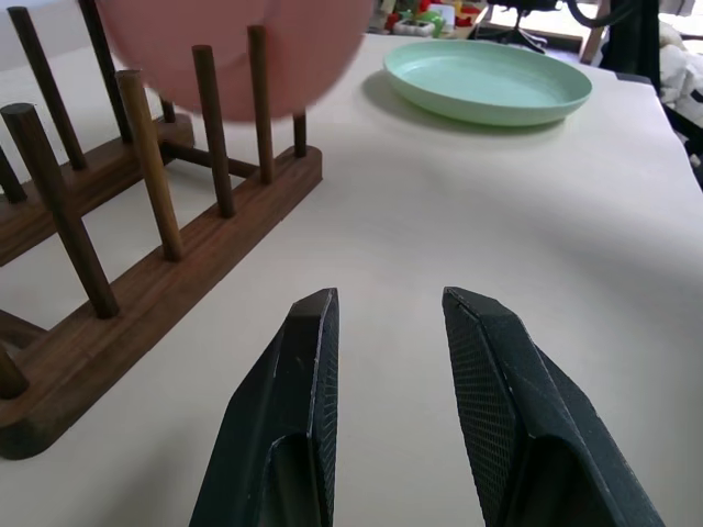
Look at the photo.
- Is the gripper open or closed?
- The gripper is open.
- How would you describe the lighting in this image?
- The scene is brightly lit, with soft shadows on the white surface.
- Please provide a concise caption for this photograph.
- A robotic gripper faces a white tabletop holding a wooden dish rack and plates.
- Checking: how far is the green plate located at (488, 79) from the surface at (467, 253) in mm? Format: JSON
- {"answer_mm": 302}
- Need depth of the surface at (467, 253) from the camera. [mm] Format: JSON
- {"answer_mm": 230}
